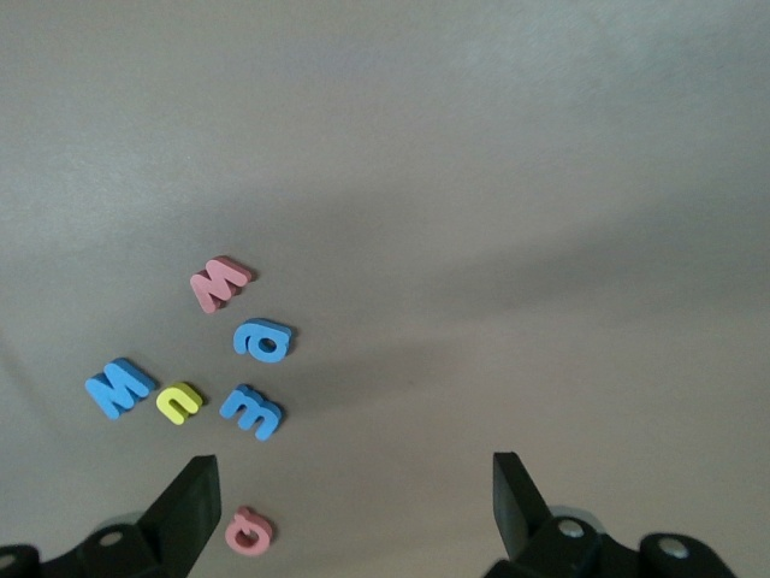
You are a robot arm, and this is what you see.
finger-to-blue letter at x=244, y=396 gap: 15.6 cm
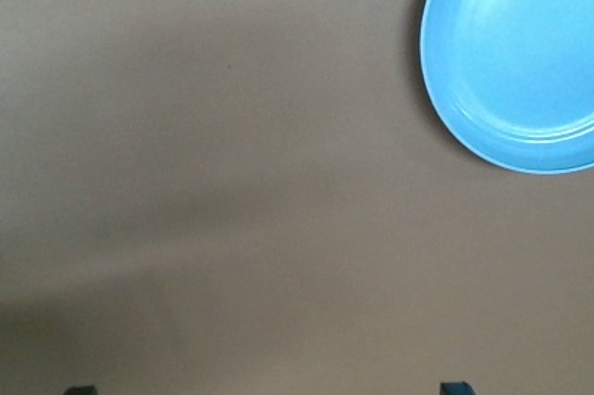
finger-to-blue plate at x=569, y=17 gap: 35.1 cm
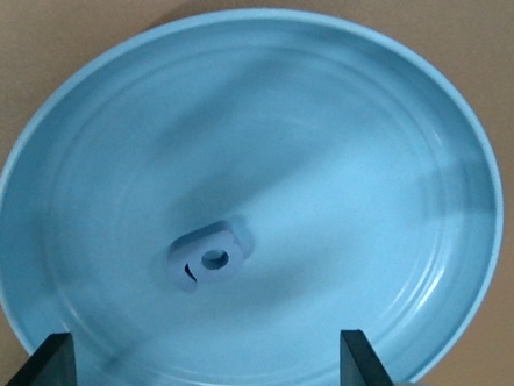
finger-to-blue plate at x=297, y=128 gap: 8.5 cm
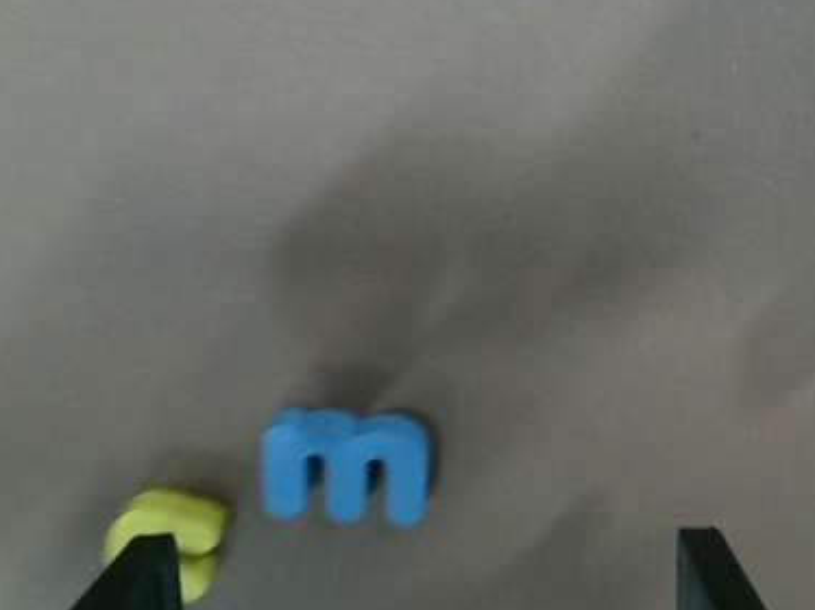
finger-to-small blue letter gap: 3.6 cm
